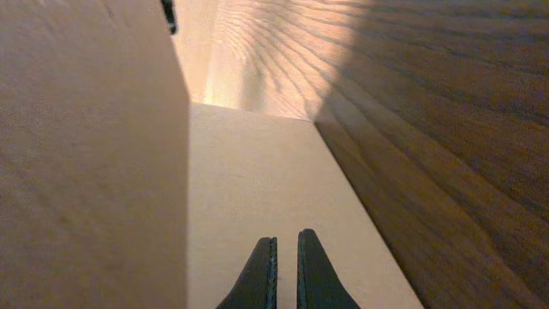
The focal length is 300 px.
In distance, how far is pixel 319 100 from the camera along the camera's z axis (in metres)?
0.230

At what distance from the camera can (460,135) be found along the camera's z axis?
116 mm

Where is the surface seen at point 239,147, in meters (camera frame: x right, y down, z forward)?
(-0.022, -0.004, 0.184)

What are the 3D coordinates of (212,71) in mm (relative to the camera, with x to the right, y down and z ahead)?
(-181, -242, 854)

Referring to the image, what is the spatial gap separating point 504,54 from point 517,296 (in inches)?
3.22

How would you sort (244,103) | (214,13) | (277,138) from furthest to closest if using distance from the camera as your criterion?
(214,13)
(244,103)
(277,138)

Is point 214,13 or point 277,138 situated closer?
point 277,138

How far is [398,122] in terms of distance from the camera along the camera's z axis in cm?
14.8

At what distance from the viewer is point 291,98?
11.12 inches

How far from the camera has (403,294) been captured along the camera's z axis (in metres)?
0.129

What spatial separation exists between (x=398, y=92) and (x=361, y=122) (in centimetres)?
3.3

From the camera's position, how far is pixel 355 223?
159mm

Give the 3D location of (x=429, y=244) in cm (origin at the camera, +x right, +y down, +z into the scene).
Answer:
(6.7, 3.9, 12.7)

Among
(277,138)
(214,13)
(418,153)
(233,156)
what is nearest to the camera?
(418,153)

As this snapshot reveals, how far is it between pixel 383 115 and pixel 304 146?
0.209ft

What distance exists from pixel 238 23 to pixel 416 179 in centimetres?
50.3

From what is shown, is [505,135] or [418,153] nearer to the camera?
[505,135]

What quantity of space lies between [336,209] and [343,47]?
0.366 ft

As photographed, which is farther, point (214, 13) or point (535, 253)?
point (214, 13)

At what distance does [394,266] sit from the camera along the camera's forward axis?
0.141m

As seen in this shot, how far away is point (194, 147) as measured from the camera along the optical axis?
0.174 metres

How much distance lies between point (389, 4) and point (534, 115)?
0.327ft

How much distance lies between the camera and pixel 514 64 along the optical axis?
9.9 centimetres
